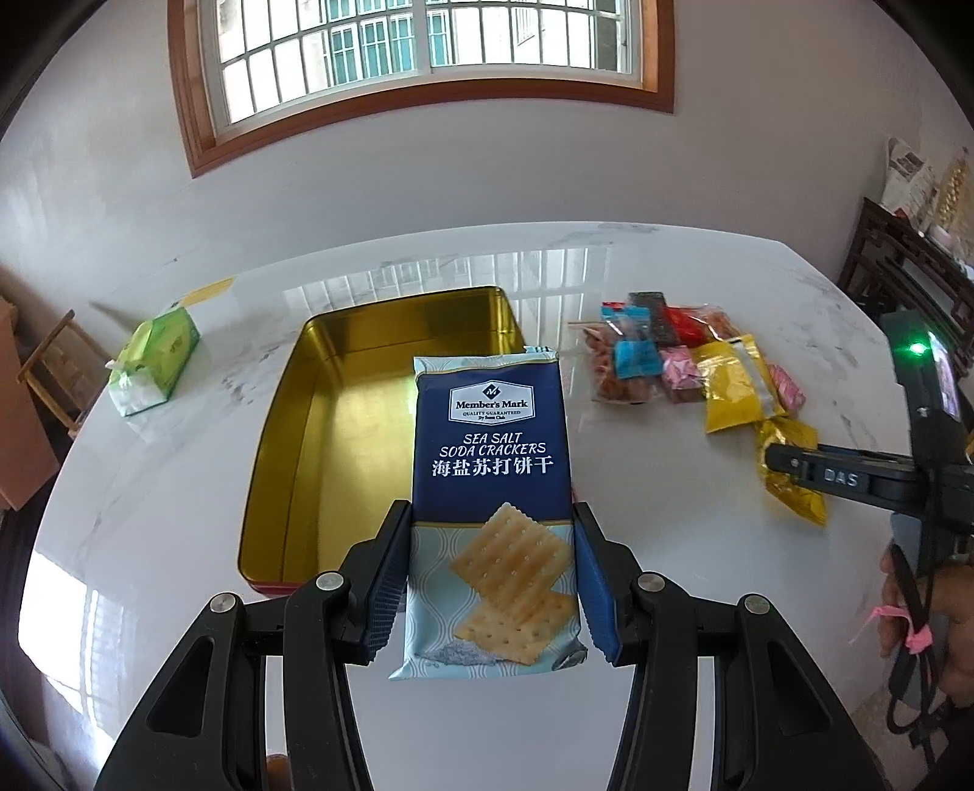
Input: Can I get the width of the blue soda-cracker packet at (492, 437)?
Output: 1.9 in.
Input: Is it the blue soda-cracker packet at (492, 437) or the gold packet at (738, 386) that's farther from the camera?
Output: The gold packet.
